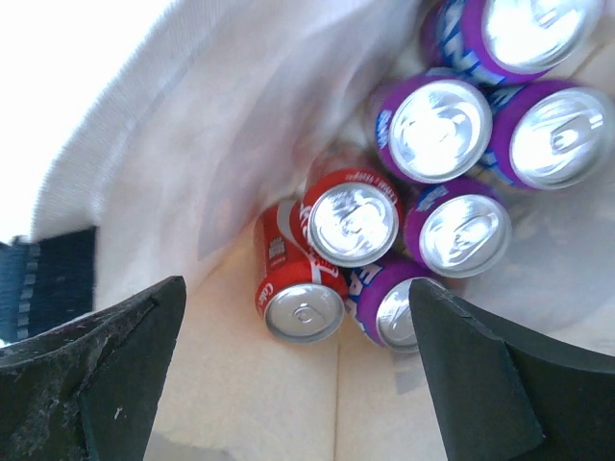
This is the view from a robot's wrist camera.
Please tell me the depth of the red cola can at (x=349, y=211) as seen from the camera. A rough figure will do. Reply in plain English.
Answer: Maybe 225 millimeters.
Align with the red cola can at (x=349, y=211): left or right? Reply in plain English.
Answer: Confirmed: right.
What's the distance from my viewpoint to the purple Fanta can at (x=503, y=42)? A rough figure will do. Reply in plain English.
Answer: 191 millimeters, roughly.
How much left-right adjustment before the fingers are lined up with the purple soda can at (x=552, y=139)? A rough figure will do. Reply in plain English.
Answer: That's 139 millimeters right.
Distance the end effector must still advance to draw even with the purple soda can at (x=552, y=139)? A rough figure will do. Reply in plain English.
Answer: Estimated 91 millimeters.
